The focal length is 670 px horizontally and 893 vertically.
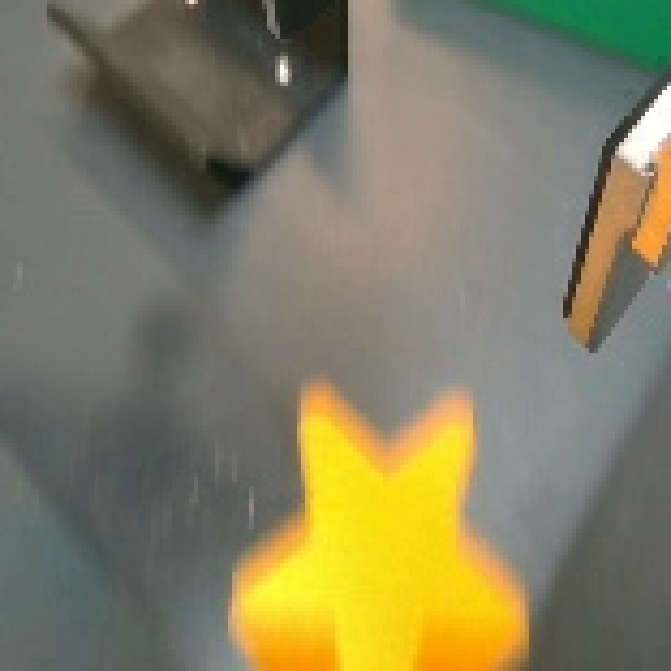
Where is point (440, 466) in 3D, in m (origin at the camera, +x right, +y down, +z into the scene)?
(0.021, 0.019, 0.133)

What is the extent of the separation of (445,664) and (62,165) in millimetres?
301

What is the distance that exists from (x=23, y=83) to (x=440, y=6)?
0.808ft

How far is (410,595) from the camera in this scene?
12.4 cm

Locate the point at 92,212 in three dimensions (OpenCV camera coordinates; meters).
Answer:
(-0.122, -0.047, 0.350)

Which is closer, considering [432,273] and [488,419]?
[488,419]

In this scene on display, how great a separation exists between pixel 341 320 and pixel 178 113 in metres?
0.116

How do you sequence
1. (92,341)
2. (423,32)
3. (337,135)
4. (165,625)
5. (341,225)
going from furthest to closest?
1. (423,32)
2. (337,135)
3. (341,225)
4. (92,341)
5. (165,625)

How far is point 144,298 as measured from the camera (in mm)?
330

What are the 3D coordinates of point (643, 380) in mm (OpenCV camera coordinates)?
(146, 16, 306)

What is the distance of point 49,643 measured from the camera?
0.240 metres

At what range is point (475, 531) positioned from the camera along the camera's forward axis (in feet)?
0.923

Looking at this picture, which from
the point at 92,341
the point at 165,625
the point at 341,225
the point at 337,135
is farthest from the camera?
the point at 337,135

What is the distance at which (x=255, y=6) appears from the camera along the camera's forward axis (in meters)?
0.396

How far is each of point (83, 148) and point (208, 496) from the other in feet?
0.550

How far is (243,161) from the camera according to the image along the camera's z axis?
13.64 inches

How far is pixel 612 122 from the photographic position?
14.49 inches

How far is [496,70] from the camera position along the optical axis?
1.264 feet

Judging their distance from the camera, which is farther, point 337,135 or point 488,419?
point 337,135

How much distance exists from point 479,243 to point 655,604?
0.158 m

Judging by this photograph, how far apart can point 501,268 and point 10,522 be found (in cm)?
22.7

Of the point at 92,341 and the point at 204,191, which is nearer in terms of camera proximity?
the point at 92,341

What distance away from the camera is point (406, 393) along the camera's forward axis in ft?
1.007
